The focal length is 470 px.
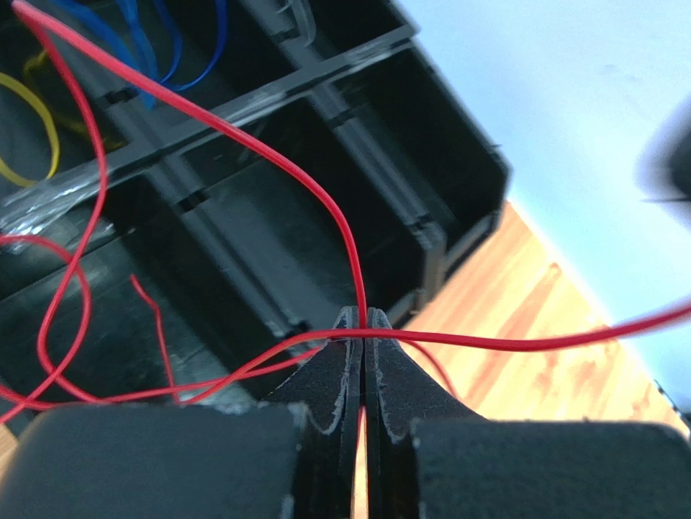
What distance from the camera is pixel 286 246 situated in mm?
354

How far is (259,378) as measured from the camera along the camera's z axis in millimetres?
295

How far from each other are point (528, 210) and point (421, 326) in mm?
263

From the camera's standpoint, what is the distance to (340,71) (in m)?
0.326

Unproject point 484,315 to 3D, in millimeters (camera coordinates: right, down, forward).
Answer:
(128, 51, 425)

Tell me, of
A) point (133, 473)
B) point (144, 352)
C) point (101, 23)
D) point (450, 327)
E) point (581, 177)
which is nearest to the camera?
point (133, 473)

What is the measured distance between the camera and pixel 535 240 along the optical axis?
492 mm

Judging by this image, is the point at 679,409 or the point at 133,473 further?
the point at 679,409

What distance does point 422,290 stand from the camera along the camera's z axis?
33.9 cm

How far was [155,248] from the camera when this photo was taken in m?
0.293

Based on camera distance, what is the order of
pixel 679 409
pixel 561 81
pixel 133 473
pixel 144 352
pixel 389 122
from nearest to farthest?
1. pixel 133 473
2. pixel 144 352
3. pixel 389 122
4. pixel 561 81
5. pixel 679 409

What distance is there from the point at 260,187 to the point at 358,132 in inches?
3.54

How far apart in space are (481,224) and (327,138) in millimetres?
159

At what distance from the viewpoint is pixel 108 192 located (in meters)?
0.237

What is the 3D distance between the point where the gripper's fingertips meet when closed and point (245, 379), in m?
0.178

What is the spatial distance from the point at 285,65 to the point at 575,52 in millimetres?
298

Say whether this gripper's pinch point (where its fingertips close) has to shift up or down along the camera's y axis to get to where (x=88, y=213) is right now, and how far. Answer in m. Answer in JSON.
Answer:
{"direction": "up", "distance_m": 0.044}

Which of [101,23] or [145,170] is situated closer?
[145,170]

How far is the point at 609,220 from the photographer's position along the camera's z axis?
50.6 cm

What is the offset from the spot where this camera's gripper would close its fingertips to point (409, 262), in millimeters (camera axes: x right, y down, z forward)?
(40, -19, 183)

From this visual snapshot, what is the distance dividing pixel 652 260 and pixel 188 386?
1.615 feet

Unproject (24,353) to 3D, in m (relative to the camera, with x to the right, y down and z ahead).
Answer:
(-0.173, 0.051, 0.256)

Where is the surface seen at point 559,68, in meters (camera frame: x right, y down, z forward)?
(0.214, -0.190, 0.455)

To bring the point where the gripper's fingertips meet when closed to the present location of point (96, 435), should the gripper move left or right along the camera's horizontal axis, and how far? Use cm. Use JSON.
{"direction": "left", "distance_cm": 2.3}

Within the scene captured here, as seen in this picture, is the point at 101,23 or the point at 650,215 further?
the point at 650,215

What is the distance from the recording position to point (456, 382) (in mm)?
387

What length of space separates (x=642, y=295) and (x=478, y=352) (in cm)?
26.4
